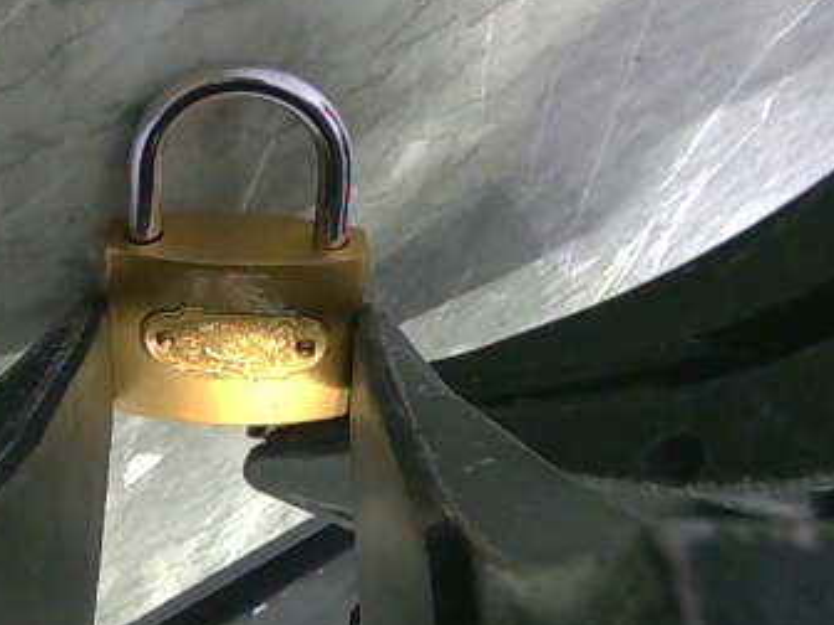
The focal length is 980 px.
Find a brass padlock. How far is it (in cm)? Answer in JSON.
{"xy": [229, 303], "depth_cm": 13.7}
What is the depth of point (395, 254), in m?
0.193
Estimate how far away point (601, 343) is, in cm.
15.8
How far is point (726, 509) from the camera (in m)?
0.138
